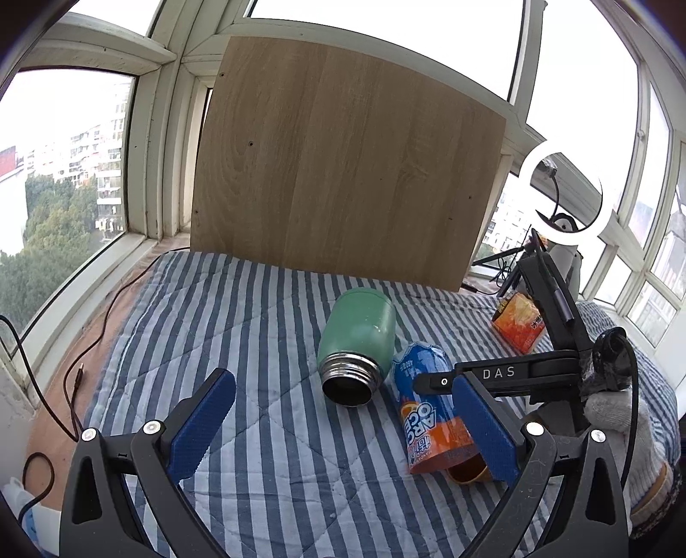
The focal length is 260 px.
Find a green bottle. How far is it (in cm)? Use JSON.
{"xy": [356, 351], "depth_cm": 22.5}
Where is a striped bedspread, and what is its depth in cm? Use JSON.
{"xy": [299, 475], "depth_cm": 16.6}
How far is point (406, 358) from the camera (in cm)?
25.3
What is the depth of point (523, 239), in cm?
54.0
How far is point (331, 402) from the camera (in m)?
0.236
